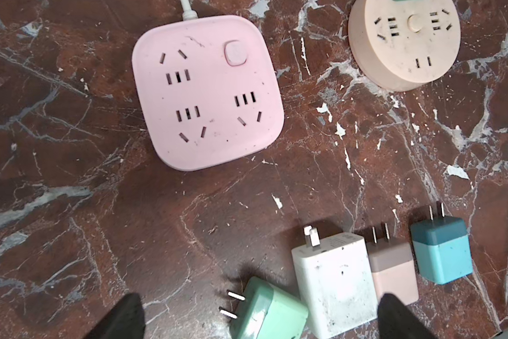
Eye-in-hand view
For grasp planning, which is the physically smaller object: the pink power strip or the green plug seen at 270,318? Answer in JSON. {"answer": "green plug"}
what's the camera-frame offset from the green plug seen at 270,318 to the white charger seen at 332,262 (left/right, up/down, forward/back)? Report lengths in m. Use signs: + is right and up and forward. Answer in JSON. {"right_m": 0.046, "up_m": 0.032, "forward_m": 0.011}
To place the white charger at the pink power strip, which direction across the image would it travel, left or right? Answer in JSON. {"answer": "left"}
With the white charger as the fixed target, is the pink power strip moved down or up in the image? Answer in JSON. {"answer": "down"}
